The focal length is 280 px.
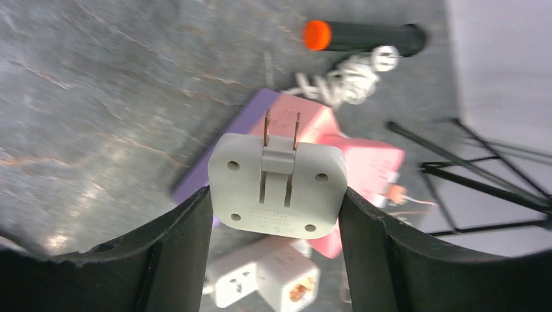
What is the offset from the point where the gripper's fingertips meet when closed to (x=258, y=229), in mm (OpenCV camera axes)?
(-10, 20, 1)

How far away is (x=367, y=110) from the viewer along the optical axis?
47.2cm

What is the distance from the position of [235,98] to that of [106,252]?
25.1cm

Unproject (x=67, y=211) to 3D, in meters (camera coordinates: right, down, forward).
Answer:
(-0.177, 0.045, 0.232)

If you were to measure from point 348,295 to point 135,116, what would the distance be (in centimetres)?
62.1

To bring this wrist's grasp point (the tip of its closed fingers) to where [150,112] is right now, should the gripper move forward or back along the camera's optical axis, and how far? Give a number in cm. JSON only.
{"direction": "forward", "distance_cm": 10.1}

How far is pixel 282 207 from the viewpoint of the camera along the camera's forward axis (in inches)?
5.45

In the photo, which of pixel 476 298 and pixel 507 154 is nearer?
pixel 476 298

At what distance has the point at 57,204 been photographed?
225 millimetres

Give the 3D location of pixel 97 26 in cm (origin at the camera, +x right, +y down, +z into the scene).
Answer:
(-13.6, -9.7, 20.8)

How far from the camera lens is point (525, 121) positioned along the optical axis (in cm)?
73.1

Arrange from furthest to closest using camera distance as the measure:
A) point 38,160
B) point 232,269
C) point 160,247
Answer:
point 232,269
point 38,160
point 160,247

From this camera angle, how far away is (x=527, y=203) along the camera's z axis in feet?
1.68

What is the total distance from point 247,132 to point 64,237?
18.2 cm

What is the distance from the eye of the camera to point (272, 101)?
0.29m

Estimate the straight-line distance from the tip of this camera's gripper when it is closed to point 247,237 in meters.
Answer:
0.25

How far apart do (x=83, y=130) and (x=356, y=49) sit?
312 mm

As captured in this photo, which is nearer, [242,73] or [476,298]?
[476,298]

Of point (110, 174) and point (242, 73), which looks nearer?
point (110, 174)

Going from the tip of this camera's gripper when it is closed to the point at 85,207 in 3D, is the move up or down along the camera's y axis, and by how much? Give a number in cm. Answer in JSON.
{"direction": "down", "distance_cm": 2.5}

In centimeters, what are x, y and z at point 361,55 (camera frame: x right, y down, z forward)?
(11.2, -14.1, 38.9)

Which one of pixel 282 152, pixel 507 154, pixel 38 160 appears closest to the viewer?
pixel 282 152

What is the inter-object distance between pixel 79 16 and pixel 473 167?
58.5 centimetres

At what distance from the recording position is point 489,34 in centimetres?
57.5

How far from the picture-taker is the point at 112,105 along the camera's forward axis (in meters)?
0.23

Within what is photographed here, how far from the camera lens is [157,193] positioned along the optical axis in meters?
0.28

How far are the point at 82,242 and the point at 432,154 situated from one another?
756 mm
